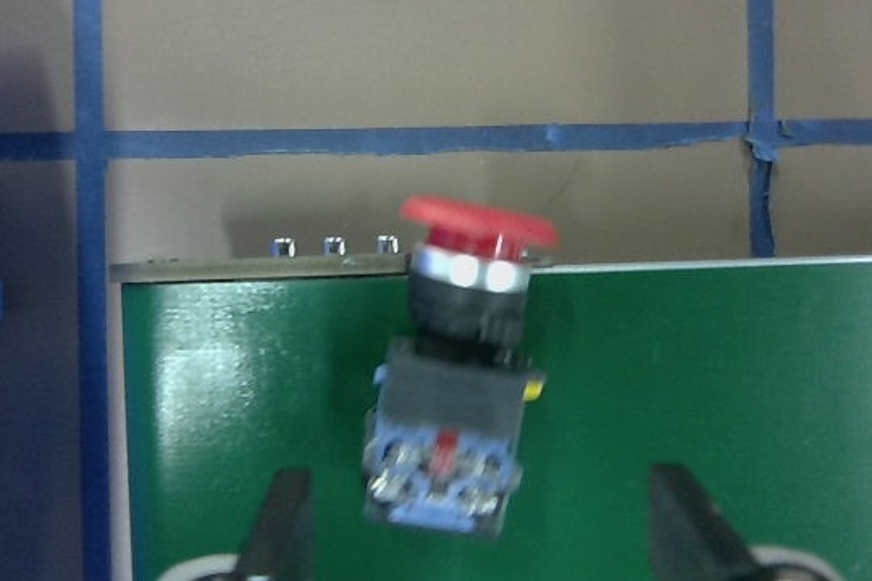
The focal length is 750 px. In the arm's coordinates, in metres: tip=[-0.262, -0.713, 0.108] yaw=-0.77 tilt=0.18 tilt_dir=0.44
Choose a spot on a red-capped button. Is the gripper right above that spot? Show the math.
Red-capped button: at (465, 228)
Where the gripper would land: (458, 461)
Offset right in the picture ≈ 0.004 m
Offset up in the picture ≈ 0.061 m
Picture right, in the arm's axes = (cos(yaw), sin(yaw)) = (cos(-0.77), sin(-0.77)) = (0.718, -0.696)
Picture up, in the arm's axes = (-sin(yaw), cos(yaw)) = (0.696, 0.718)
Move = offset right × picture right + offset up × picture up = 0.004 × (0.718, -0.696) + 0.061 × (0.696, 0.718) = (0.045, 0.041) m
Target = tip + move = (-0.262, -0.713) + (0.045, 0.041) = (-0.217, -0.672) m
Distance to move = √(0.045² + 0.041²) = 0.061 m
Lined up (within 0.02 m)? 0.061 ≥ 0.02, so no
